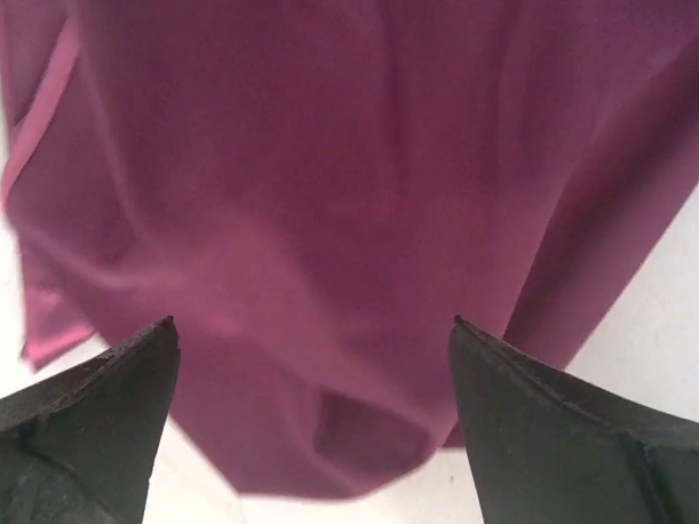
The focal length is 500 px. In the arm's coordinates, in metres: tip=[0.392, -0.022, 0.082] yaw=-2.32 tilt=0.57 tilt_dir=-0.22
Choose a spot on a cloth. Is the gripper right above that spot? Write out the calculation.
Cloth: at (315, 174)
Where the gripper would land: (359, 256)
Error right in the picture ≈ -0.020 m
Error up in the picture ≈ 0.033 m
Picture right, in the arm's axes = (cos(yaw), sin(yaw)) = (cos(-2.32), sin(-2.32)) = (-0.681, -0.732)
Picture up, in the arm's axes = (-sin(yaw), cos(yaw)) = (0.732, -0.681)
Move = error right × picture right + error up × picture up = -0.020 × (-0.681, -0.732) + 0.033 × (0.732, -0.681) = (0.038, -0.008) m
Target = tip + move = (0.392, -0.022) + (0.038, -0.008) = (0.430, -0.030) m
Distance to move = √(0.038² + (-0.008)²) = 0.039 m
Lined up (within 0.02 m)? 0.039 ≥ 0.02, so no
